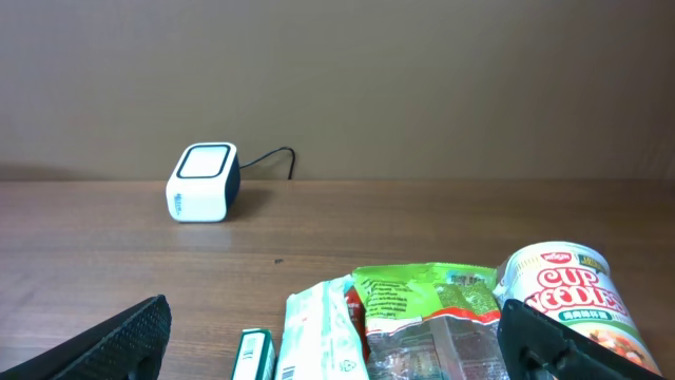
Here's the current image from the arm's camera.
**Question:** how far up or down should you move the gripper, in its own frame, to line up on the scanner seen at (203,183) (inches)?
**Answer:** 4.9 inches down

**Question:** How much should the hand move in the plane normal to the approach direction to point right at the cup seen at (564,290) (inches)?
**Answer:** 6.5 inches to the right, then 3.8 inches down

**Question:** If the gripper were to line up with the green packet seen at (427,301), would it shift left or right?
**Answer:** right

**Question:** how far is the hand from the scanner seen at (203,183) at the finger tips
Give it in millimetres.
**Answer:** 443 millimetres

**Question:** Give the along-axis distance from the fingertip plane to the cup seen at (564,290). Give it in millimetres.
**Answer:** 121 millimetres

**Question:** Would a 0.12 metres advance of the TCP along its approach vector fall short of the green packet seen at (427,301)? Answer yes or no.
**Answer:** yes

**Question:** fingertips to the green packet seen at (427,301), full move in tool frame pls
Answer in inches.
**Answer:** 3.2 inches to the right, then 5.7 inches down, then 6.4 inches forward

